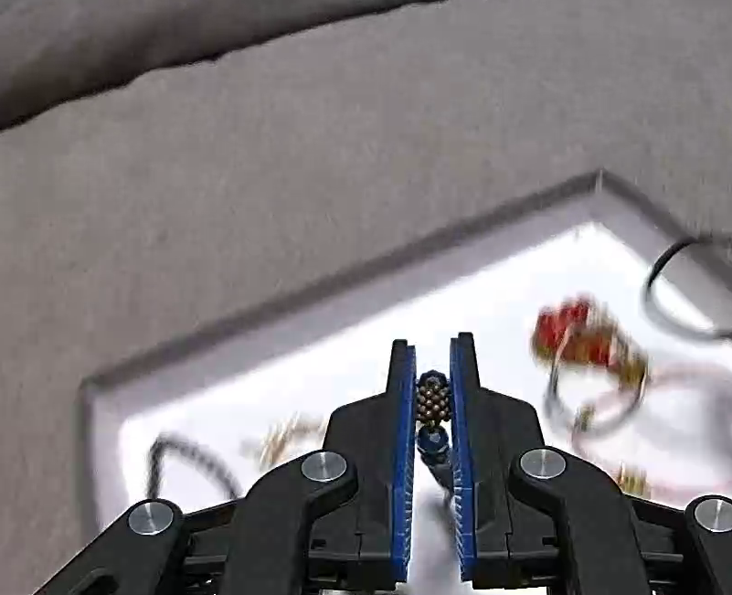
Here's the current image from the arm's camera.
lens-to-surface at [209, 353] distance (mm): 257
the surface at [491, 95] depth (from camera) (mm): 437
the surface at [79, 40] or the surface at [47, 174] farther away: surface at [79, 40]
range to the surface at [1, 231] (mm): 389
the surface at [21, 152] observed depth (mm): 479
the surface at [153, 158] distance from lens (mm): 434
